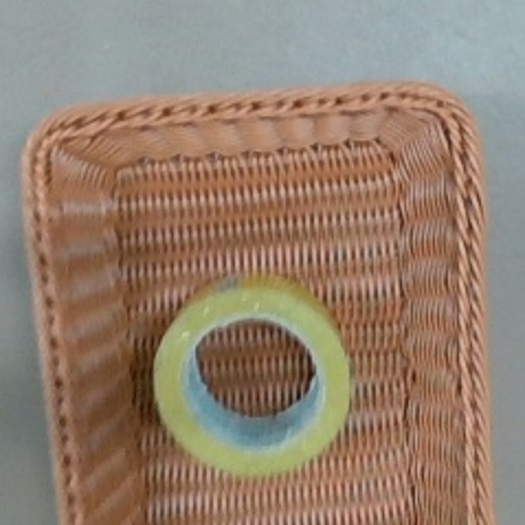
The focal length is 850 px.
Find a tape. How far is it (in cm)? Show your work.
Location: (251, 447)
Endpoints: (219, 284), (281, 470)
Size in pixels = sqrt((281 - 219)**2 + (470 - 284)**2) = 196 px
True size ~ 11.4 cm
Depth = focal length * true size / size in pixels = 850 * 11.4 / 196 = 49.4 cm
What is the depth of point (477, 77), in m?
0.505
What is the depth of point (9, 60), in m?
0.496
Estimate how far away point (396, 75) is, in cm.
50.4
